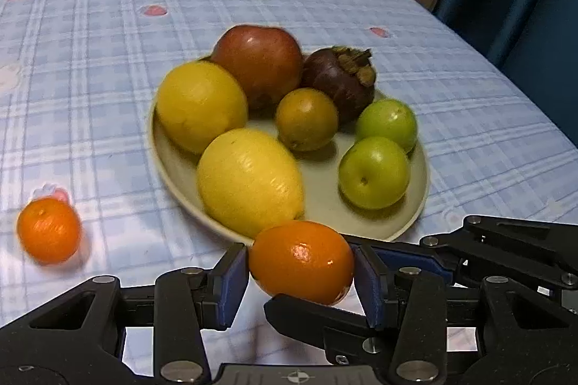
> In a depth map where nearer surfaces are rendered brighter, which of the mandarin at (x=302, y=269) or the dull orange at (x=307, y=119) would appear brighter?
The mandarin.
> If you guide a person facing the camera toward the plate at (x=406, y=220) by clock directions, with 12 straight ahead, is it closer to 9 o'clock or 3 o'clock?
9 o'clock.
